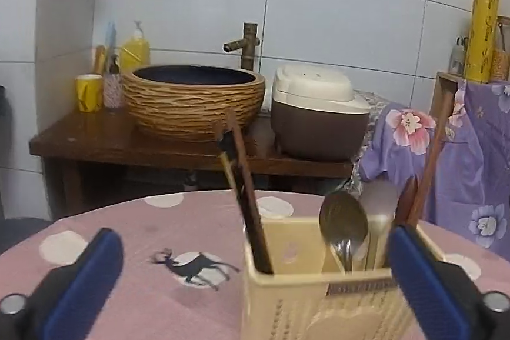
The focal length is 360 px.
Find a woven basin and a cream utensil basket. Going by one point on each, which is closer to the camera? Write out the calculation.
Woven basin: pixel (174, 102), depth ≈ 79.4 cm
Cream utensil basket: pixel (321, 327), depth ≈ 22.1 cm
Comparison: 22.1 < 79.4
Closer to the camera: cream utensil basket
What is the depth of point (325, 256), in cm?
27.9
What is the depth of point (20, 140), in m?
0.816
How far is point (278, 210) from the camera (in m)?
0.584
